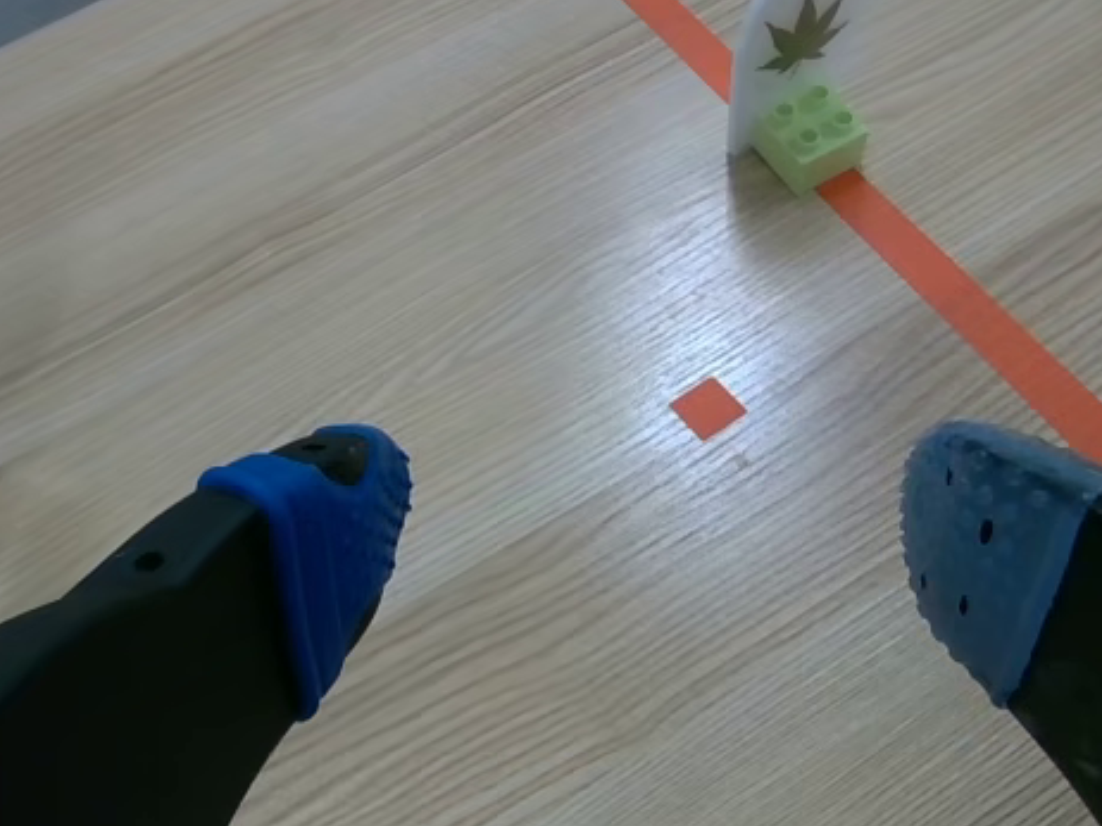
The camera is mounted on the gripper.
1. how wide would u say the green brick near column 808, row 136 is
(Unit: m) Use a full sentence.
The green brick near column 808, row 136 is approximately 0.036 m in width.
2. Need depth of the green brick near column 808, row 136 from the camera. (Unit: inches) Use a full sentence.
In this image, the depth of the green brick near column 808, row 136 is roughly 14.2 in.
